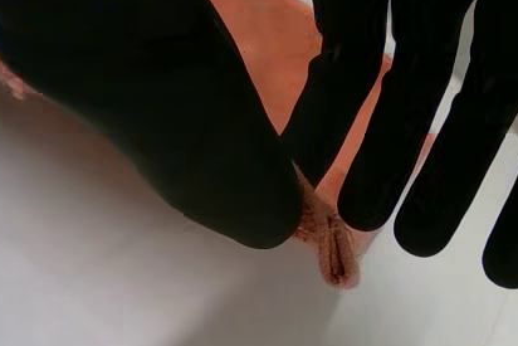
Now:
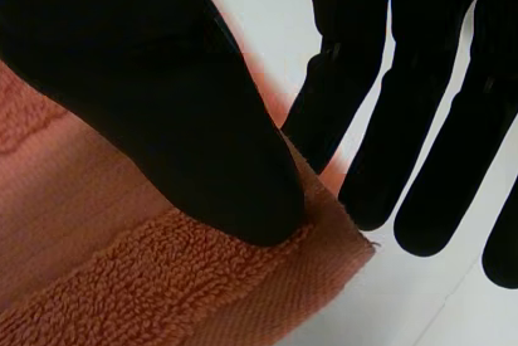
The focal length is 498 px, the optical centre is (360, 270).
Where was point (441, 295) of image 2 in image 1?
[483, 339]
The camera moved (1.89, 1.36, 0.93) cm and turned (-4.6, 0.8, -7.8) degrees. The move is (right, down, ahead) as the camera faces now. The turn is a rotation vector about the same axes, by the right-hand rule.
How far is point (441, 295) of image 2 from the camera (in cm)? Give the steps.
In image 1: (483, 339)
Lens distortion: small
With the camera's turn undone = (483, 339) rotated by (4.6, -0.8, 7.8) degrees = (467, 314)
Shift in x = 467 − 441 = 26 px
Pixels from centre = 467 − 360 = 107 px
Depth = (focal length × move right − pixels from centre × move ahead) ÷ shift = (498 × 1.89 − 107 × 0.93) ÷ 26 = (941.22 − 99.51) ÷ 26 = 841.71 ÷ 26 = 32.4 cm
